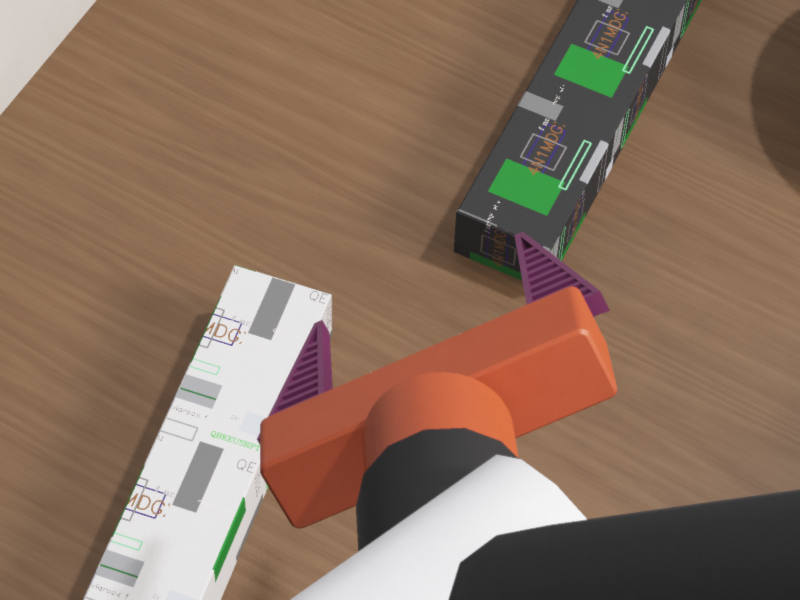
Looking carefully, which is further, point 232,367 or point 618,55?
point 618,55

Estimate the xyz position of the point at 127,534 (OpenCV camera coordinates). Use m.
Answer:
(-0.113, 0.098, 1.035)

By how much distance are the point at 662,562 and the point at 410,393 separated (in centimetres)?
18.0

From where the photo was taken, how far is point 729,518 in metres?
0.644

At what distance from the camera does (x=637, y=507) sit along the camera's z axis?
1.087 metres

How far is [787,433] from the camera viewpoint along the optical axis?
1107 millimetres

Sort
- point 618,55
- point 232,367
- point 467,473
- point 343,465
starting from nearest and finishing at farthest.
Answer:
point 467,473 < point 343,465 < point 232,367 < point 618,55

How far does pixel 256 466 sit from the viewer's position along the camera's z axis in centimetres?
105.3

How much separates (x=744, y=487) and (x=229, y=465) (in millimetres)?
227

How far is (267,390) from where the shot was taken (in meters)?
1.071

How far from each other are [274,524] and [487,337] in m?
0.266

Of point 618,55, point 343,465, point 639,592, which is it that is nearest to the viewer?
point 639,592

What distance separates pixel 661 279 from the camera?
3.765 feet

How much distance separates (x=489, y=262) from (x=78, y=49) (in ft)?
0.763

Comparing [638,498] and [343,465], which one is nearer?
[343,465]

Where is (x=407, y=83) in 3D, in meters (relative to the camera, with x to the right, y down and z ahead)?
(0.004, -0.105, 1.202)

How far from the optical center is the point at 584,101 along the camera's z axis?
1155 millimetres

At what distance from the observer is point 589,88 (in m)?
1.159

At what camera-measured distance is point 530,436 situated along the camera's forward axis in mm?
1104

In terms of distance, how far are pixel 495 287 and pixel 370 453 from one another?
0.346 metres

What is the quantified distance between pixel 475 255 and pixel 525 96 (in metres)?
0.078

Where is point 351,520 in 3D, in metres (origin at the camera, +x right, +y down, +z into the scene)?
(-0.021, 0.096, 1.082)
